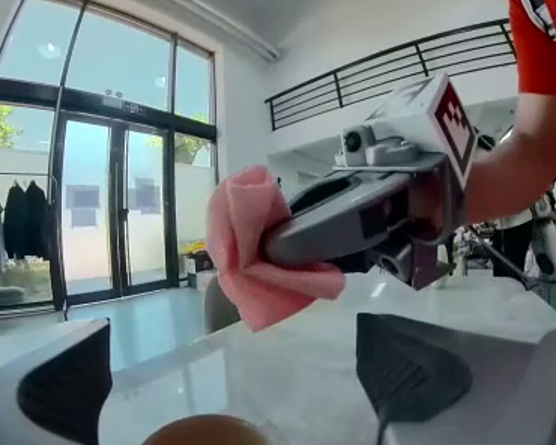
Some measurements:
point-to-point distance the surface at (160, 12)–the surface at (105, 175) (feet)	9.8
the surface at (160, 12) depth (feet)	8.4
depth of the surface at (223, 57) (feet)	12.4
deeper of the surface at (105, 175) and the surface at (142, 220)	surface at (142, 220)
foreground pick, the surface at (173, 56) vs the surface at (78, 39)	surface at (78, 39)
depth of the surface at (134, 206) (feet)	9.0
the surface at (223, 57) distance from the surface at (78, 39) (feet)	8.8
